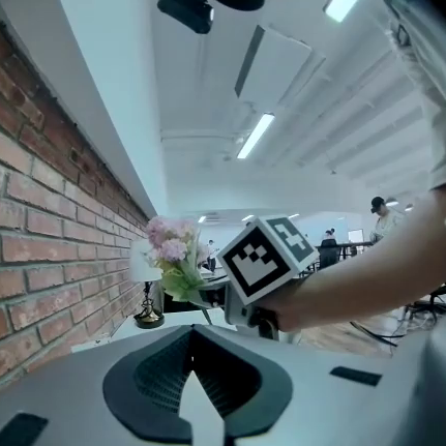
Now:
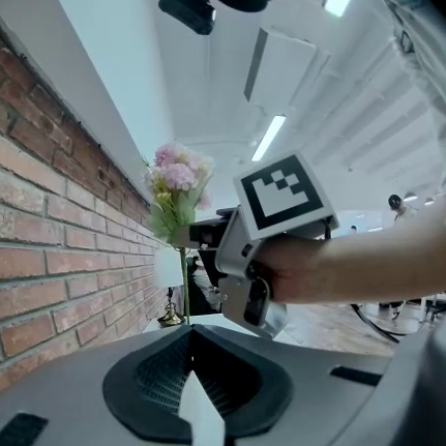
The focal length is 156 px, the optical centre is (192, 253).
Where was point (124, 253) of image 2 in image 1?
[97, 243]
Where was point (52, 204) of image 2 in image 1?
[13, 182]
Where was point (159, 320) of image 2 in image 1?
[136, 317]
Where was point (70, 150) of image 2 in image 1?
[41, 126]
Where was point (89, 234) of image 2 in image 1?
[55, 219]
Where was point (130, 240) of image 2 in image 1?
[105, 230]
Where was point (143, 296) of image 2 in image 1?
[118, 291]
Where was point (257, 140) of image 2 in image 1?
[244, 137]
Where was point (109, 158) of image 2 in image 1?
[85, 140]
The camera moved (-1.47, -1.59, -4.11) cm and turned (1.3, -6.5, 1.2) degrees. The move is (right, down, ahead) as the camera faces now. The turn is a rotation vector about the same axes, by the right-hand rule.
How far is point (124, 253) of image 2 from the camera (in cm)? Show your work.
Same point in image 1: (97, 243)
Lens distortion: too large to triangulate
Estimated depth: about 59.6 cm
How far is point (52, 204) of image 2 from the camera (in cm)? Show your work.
Same point in image 1: (13, 182)
Lens distortion: too large to triangulate
Estimated depth: about 25.2 cm
